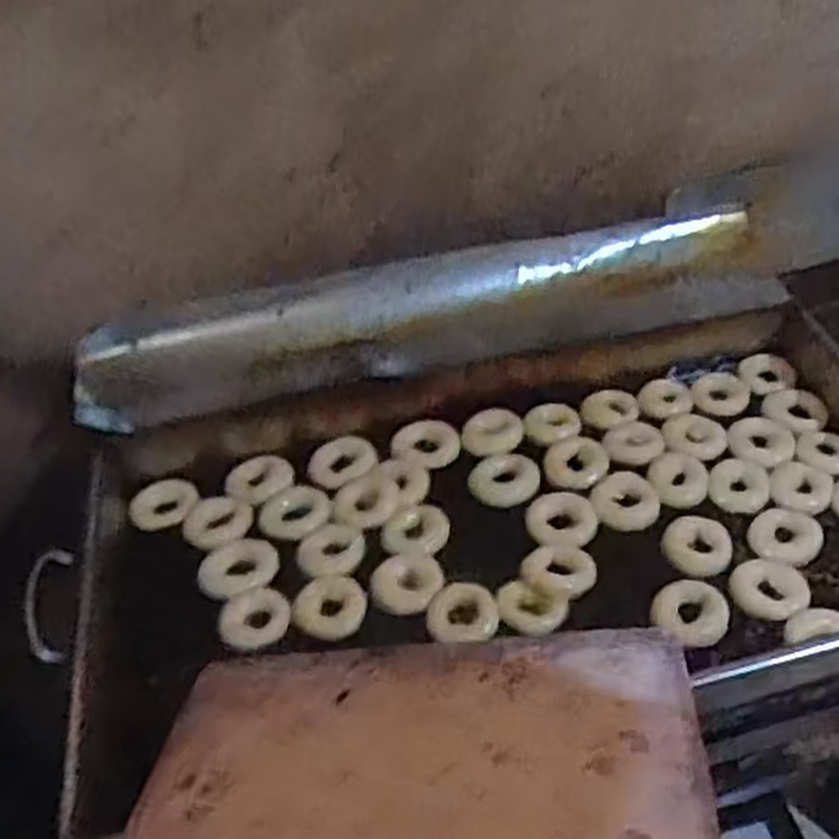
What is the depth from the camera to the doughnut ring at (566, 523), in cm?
98.2
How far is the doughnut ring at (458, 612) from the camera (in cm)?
90.8
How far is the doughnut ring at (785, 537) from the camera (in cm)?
97.7
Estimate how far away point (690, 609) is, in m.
0.885
